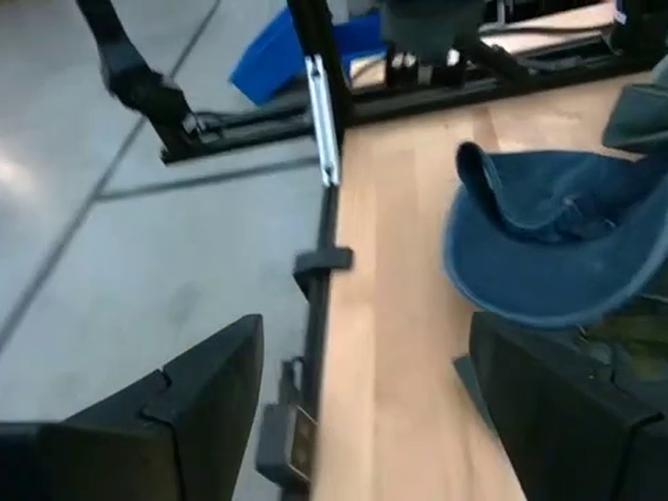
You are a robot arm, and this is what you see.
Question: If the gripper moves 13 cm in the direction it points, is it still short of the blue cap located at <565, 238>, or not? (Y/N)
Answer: Y

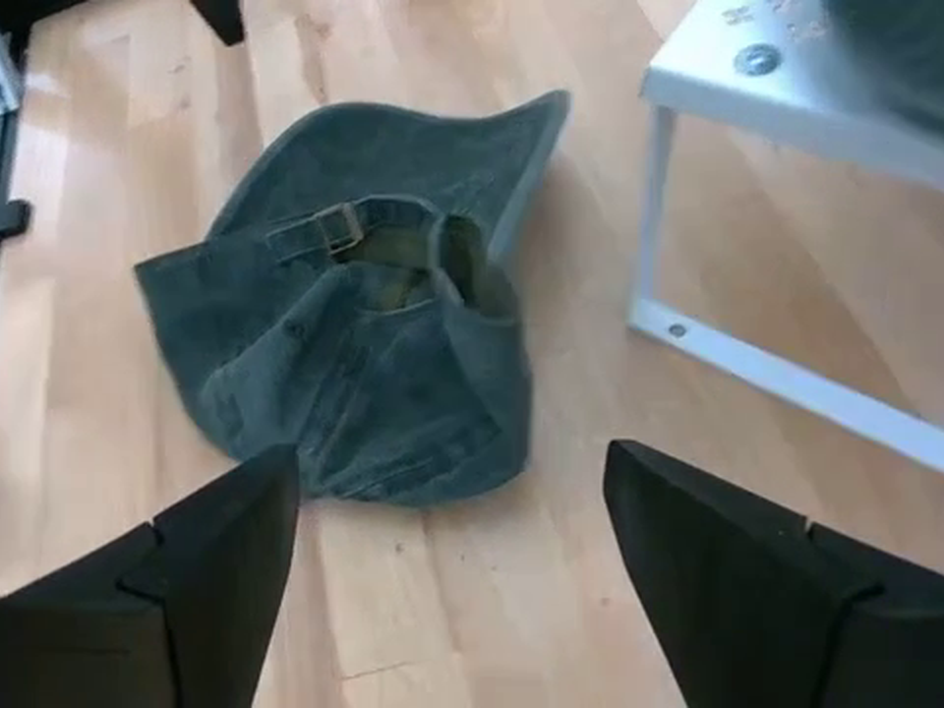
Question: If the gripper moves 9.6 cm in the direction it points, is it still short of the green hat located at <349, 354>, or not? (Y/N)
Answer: Y

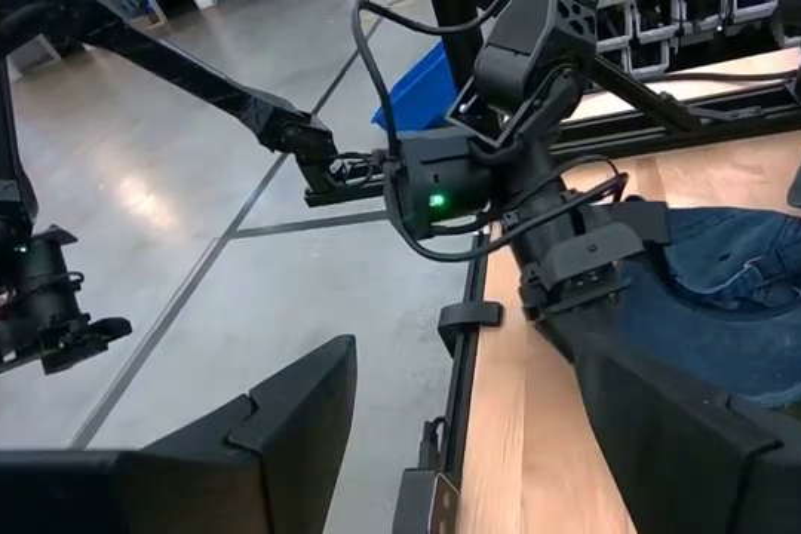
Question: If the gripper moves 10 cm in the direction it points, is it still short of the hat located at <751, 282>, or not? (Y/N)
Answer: Y

